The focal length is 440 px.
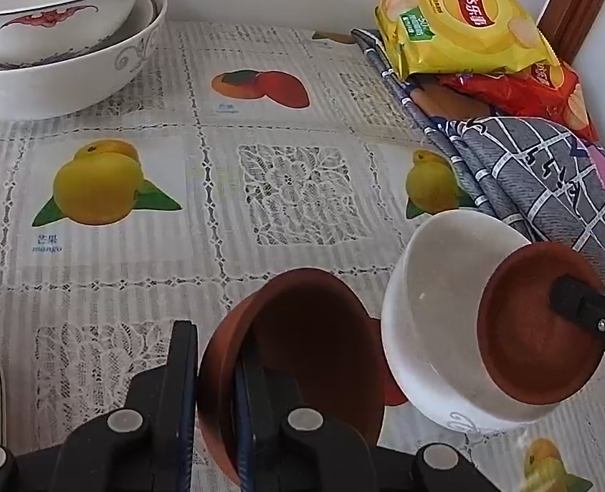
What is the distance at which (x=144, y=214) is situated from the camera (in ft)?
0.81

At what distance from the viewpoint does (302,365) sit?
0.14 m

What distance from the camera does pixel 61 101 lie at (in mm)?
235

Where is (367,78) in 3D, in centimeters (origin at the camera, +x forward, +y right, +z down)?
(41.6, 7.0, -16.4)

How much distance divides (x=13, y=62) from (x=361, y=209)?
252 mm

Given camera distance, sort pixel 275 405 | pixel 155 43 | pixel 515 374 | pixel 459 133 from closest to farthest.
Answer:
pixel 275 405
pixel 515 374
pixel 155 43
pixel 459 133

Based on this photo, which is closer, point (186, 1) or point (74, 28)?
point (74, 28)

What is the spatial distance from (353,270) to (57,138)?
213 millimetres

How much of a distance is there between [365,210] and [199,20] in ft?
0.91

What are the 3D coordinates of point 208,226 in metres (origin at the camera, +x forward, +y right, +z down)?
(0.257, -0.056, -0.011)

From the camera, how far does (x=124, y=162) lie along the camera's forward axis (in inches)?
10.16

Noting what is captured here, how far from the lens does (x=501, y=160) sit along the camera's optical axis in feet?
1.03

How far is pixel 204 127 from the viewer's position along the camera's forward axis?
11.90 inches

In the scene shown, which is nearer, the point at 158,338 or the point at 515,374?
the point at 515,374

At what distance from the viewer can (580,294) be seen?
0.18 m

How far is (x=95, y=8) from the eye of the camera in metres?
0.21

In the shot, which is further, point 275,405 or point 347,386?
point 347,386

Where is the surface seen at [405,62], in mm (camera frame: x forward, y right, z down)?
(388, 104, -170)

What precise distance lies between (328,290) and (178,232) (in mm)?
138

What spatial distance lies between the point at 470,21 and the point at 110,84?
34.8 centimetres

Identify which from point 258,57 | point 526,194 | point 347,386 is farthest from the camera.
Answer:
point 258,57

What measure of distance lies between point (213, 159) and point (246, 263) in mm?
81

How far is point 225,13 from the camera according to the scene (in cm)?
41.6
